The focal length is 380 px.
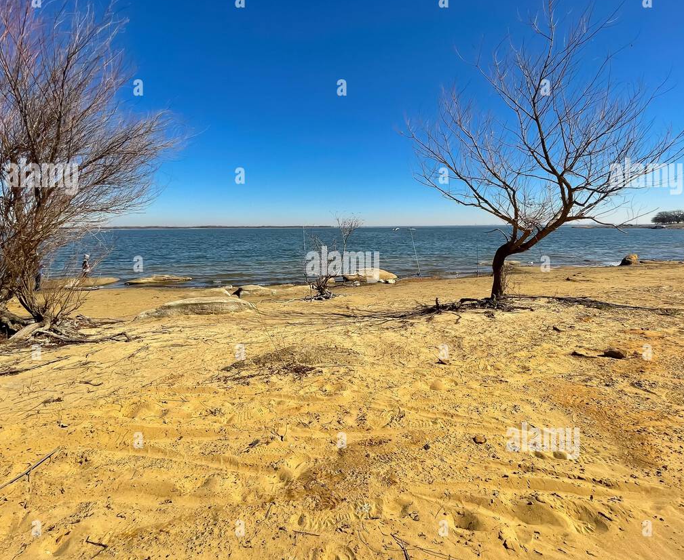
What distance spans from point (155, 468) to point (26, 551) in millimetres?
854

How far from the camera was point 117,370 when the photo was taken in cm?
489

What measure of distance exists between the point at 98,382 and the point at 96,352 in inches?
50.6

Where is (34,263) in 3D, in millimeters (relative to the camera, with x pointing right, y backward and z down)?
(-5292, -6650, -269)

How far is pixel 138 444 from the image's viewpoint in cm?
322

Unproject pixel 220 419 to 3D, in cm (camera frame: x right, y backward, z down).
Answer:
(-116, -362, 134)

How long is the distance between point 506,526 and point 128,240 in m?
84.5

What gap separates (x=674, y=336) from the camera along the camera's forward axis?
19.1 ft

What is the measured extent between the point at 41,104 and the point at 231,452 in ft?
21.1

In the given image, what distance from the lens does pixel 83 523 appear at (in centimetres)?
233

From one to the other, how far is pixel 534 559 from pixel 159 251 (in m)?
44.9

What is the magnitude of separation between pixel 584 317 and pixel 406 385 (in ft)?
15.6

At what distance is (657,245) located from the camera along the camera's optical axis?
142 ft

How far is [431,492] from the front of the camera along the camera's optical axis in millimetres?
2554

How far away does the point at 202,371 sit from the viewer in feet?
16.0

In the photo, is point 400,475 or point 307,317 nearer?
point 400,475

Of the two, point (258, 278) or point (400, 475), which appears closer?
point (400, 475)

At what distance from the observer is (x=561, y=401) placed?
3.83 metres

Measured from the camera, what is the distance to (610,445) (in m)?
3.07

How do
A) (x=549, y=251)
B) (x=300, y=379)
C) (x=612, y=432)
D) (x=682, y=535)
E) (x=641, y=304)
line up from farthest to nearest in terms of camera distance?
(x=549, y=251) > (x=641, y=304) > (x=300, y=379) > (x=612, y=432) > (x=682, y=535)

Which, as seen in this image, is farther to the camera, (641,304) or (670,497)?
(641,304)

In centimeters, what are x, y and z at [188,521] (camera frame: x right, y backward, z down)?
(-96, -234, 151)

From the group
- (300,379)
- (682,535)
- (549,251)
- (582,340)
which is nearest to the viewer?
(682,535)
